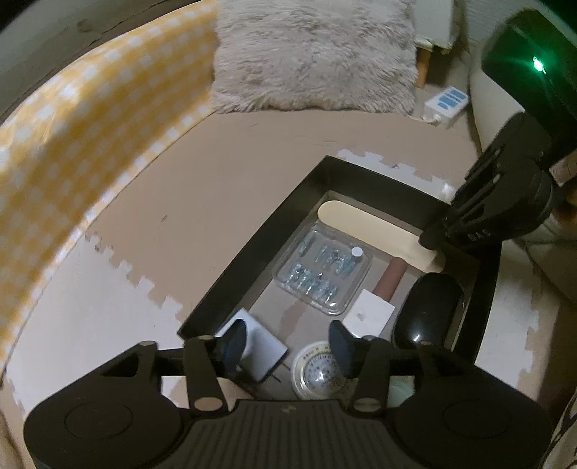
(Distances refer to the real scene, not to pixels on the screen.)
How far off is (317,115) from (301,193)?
0.821 ft

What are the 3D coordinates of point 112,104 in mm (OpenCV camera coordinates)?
(-240, -217, 262)

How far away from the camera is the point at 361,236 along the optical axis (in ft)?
0.802

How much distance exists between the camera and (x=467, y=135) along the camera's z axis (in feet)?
1.129

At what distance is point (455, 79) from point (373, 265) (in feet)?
2.163

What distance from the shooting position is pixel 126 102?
28.2 centimetres

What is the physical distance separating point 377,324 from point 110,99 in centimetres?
41.3

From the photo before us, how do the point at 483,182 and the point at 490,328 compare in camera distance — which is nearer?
the point at 483,182

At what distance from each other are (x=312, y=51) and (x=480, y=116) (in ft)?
0.916

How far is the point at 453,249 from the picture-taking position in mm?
217

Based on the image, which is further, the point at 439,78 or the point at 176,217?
the point at 439,78

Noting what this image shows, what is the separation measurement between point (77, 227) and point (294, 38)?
438mm

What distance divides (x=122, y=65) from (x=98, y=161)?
0.144 meters

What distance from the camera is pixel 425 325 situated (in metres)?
0.182

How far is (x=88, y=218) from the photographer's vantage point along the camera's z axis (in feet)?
1.082

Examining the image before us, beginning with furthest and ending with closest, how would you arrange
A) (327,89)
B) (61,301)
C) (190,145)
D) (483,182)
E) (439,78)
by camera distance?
(439,78)
(190,145)
(327,89)
(61,301)
(483,182)

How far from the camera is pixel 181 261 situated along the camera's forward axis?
0.907ft

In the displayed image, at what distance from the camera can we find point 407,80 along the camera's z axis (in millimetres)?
343

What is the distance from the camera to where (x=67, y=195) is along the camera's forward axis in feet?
0.905

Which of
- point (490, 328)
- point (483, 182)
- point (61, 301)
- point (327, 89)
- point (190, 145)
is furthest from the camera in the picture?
point (190, 145)

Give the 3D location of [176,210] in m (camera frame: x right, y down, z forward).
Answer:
(-0.141, -0.067, 0.317)

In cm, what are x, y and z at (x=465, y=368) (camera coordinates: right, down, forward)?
(6.0, 3.6, 7.1)

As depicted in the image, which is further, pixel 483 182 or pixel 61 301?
pixel 61 301
